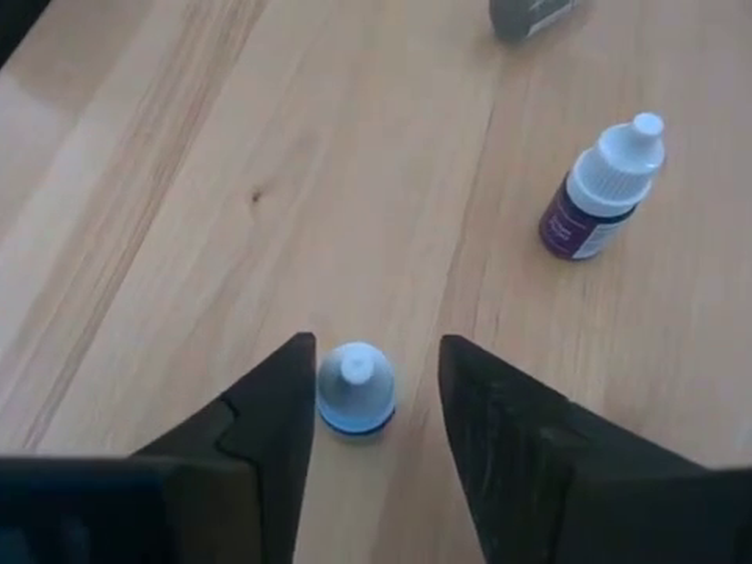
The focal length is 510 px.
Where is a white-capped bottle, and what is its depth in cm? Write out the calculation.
Location: (605, 188)
Opposite edges: (577, 162), (635, 207)
Apparent span = sqrt((635 - 577)**2 + (207 - 162)**2) = 73 px
True span ~ 1.7 cm
Distance from the camera = focal length * true span / apparent span = 510 * 1.7 / 73 = 11.9 cm
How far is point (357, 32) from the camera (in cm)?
18.7
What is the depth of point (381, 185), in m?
0.160
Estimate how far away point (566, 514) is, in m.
0.062
